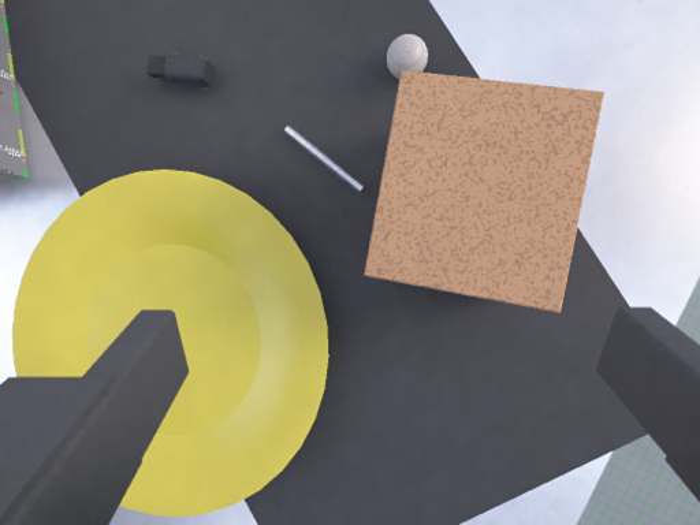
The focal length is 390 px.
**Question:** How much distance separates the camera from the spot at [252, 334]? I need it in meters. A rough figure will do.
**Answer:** around 0.29 meters

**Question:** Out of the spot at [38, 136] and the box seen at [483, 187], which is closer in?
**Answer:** the box seen at [483, 187]

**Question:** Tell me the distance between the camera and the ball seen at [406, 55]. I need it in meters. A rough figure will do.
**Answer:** around 0.25 meters

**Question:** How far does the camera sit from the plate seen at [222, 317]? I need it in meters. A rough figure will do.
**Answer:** around 0.30 meters

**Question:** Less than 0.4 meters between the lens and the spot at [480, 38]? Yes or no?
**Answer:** yes

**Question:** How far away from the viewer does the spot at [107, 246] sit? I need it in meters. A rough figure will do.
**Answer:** around 0.31 meters

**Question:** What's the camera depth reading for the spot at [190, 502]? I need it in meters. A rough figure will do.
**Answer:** around 0.29 meters

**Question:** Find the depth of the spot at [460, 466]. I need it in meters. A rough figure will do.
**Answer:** around 0.27 meters

